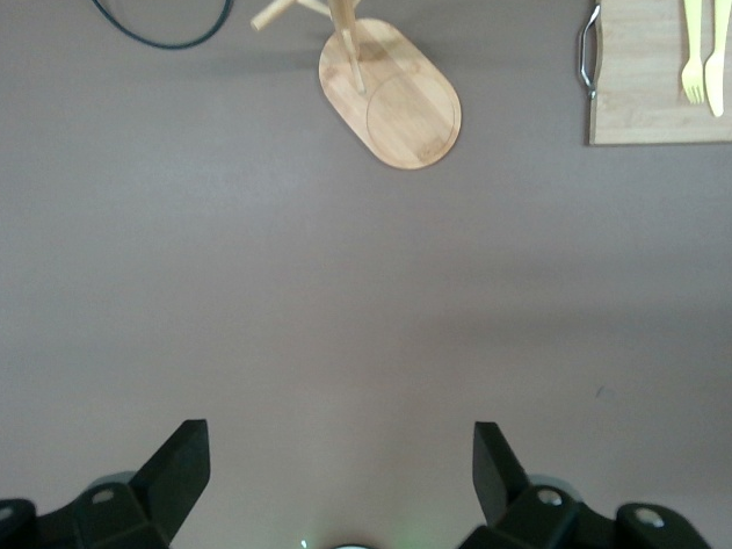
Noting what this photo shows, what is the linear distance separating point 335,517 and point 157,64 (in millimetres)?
723

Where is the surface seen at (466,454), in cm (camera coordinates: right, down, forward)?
(15.5, 27.7, 68.7)

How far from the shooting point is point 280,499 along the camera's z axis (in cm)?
70.6

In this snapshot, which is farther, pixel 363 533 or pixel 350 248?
pixel 363 533

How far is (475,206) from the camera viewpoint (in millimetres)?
635

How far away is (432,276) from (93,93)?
542 millimetres

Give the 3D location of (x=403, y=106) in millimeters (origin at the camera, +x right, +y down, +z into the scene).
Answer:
(50, -228, 609)

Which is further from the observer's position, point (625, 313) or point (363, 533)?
point (363, 533)

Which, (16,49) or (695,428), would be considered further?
(695,428)

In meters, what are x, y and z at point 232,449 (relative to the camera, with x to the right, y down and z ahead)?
(-0.208, 0.273, 0.696)

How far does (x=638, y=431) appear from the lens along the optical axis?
26.52 inches

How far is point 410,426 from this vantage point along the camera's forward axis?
2.240ft

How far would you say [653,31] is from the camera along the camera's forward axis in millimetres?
581

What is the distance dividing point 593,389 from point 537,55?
48.6 cm

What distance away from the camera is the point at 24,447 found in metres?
0.705

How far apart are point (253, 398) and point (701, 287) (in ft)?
2.230

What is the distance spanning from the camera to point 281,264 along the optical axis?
0.654m

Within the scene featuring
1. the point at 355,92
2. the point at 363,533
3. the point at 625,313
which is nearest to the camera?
the point at 355,92

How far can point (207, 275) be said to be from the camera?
66.0 centimetres

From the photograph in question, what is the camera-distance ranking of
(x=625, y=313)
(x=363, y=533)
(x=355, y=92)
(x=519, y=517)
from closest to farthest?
(x=519, y=517) < (x=355, y=92) < (x=625, y=313) < (x=363, y=533)

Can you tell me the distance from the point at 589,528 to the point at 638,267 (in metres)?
0.643

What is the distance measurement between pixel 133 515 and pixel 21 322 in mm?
742

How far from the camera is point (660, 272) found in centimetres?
64.0
